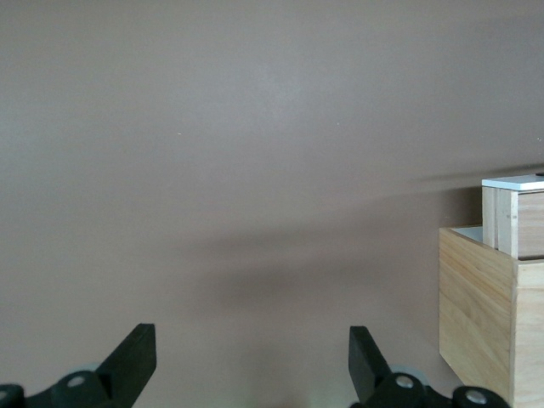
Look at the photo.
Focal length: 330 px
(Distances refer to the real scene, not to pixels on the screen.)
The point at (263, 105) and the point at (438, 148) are 0.32 meters apart.
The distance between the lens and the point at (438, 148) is 0.58 meters.
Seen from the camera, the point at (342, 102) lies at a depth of 0.57 meters.
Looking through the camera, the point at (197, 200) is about 0.60 meters away.
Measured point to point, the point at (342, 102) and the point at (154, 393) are 0.68 meters apart.
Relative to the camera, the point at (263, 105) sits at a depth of 0.57 meters.
